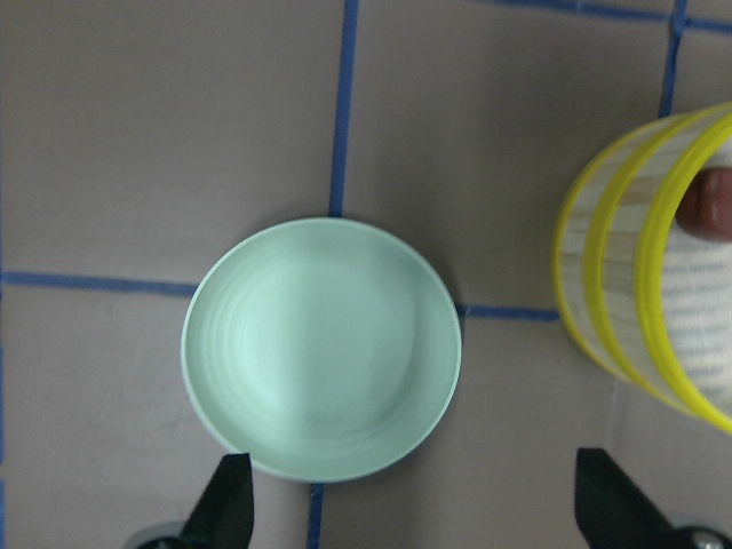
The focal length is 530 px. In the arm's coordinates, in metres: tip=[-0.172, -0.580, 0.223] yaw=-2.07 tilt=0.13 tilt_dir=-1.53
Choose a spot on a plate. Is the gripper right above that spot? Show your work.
Plate: at (321, 342)
Going straight down, the gripper lands at: (352, 337)
Error right in the picture ≈ -0.024 m
Error up in the picture ≈ -0.003 m
Picture right, in the arm's axes = (cos(yaw), sin(yaw)) = (cos(-2.07), sin(-2.07)) = (-0.479, -0.878)
Picture up, in the arm's axes = (-sin(yaw), cos(yaw)) = (0.878, -0.479)
Move = error right * picture right + error up * picture up = -0.024 * (-0.479, -0.878) + (-0.003) * (0.878, -0.479) = (0.009, 0.023) m
New position = tip + move = (-0.172, -0.580) + (0.009, 0.023) = (-0.163, -0.557) m
Length of the move = sqrt(0.009^2 + 0.023^2) = 0.025 m
Lined up (within 0.02 m)? 0.025 >= 0.02, so no
